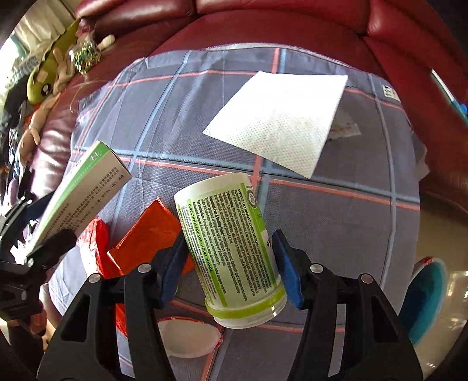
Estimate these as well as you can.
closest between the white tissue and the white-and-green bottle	The white-and-green bottle
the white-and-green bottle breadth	4.4 cm
